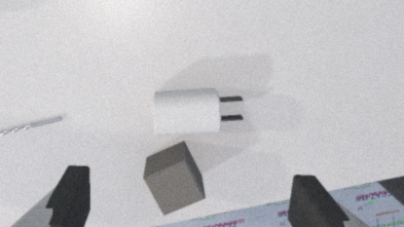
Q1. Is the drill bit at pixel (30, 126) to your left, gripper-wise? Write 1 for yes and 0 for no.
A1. 1

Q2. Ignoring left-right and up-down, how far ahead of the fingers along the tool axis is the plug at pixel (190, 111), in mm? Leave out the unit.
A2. 88

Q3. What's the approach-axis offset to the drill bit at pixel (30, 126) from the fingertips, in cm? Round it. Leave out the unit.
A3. 11

